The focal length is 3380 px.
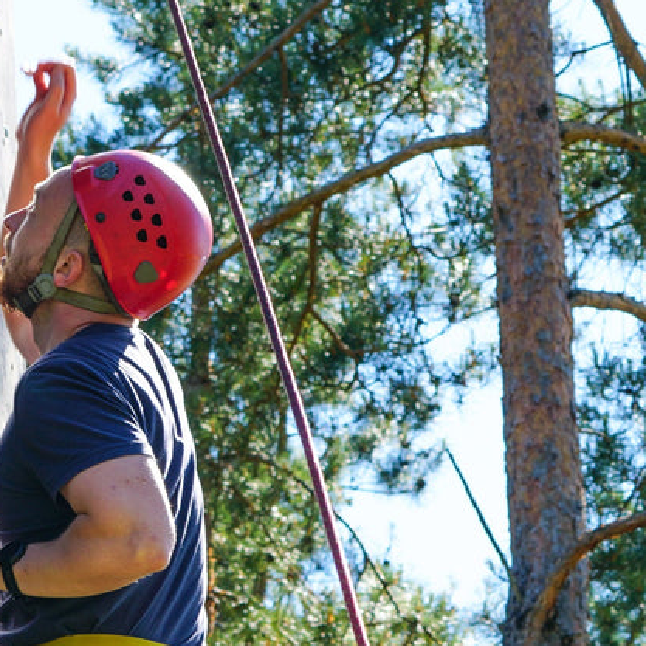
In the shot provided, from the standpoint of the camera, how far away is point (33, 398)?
14.9ft

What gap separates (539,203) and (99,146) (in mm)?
3977

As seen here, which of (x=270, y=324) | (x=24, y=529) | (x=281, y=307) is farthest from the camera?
(x=281, y=307)

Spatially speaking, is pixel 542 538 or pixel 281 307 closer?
pixel 542 538

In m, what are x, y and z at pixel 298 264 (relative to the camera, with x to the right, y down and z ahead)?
(-0.10, -0.25, 14.19)

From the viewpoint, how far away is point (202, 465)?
13.8 meters

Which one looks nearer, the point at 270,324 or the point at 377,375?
the point at 270,324

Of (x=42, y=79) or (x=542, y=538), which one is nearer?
(x=42, y=79)

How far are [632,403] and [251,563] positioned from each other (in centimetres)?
320

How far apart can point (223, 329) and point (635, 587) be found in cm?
213

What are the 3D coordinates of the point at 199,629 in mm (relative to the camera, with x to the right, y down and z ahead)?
(-184, 455, 5018)

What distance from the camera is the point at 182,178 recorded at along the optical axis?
5202 millimetres

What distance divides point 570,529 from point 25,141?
4017mm

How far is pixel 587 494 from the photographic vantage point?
12668 millimetres

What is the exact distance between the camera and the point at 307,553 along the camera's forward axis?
16240mm

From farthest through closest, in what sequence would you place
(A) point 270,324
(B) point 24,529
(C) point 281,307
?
(C) point 281,307
(A) point 270,324
(B) point 24,529

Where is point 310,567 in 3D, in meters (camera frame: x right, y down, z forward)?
(-0.06, 1.23, 16.98)

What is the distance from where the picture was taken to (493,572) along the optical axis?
49.0 ft

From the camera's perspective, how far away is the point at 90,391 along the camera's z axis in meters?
4.54

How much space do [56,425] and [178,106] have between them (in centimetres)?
1138

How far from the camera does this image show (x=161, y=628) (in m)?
4.78

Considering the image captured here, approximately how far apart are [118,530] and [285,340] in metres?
9.33

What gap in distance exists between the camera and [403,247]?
14.2 meters
